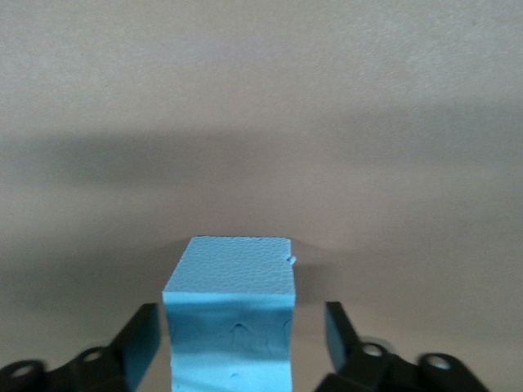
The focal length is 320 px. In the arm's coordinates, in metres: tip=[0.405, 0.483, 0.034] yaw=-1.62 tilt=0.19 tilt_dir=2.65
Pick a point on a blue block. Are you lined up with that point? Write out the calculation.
Blue block: at (230, 294)
Spot straight below the gripper: (242, 312)
Error right in the image ≈ -0.001 m
Error up in the image ≈ 0.027 m
Image right, in the arm's axes = (cos(yaw), sin(yaw)) = (cos(-1.62), sin(-1.62)) = (-0.049, -0.999)
Image up, in the arm's axes = (-sin(yaw), cos(yaw)) = (0.999, -0.049)
Move = error right × image right + error up × image up = -0.001 × (-0.049, -0.999) + 0.027 × (0.999, -0.049) = (0.027, 0.000) m
New position = tip + move = (0.405, 0.483) + (0.027, 0.000) = (0.432, 0.483) m
Length of the move = √(0.027² + 0.000²) = 0.027 m
Lined up (within 0.02 m)? 0.027 ≥ 0.02, so no
